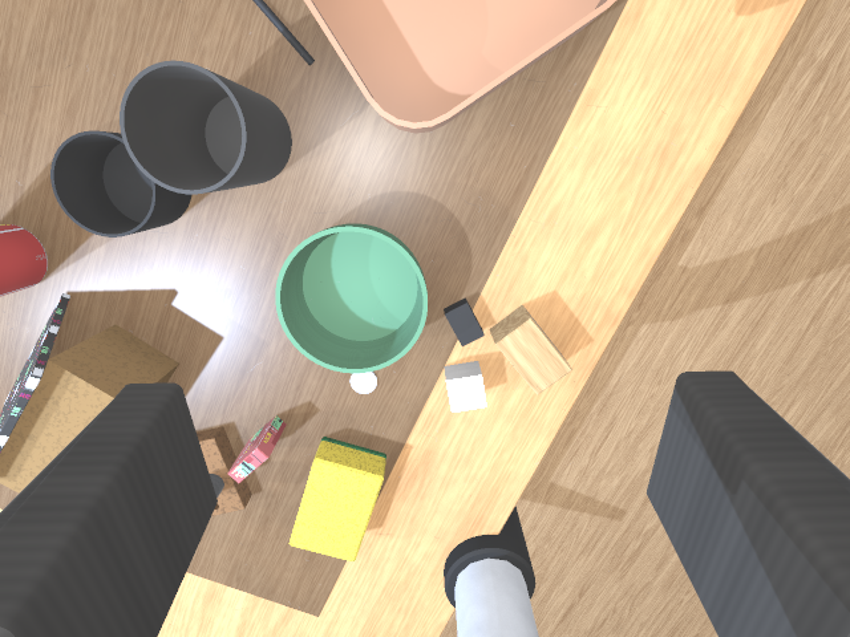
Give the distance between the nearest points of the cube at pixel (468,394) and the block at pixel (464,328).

0.02 m

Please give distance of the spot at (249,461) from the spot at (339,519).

0.10 m

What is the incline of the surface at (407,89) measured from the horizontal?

0 deg

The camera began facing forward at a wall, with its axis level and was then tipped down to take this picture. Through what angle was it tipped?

73 deg

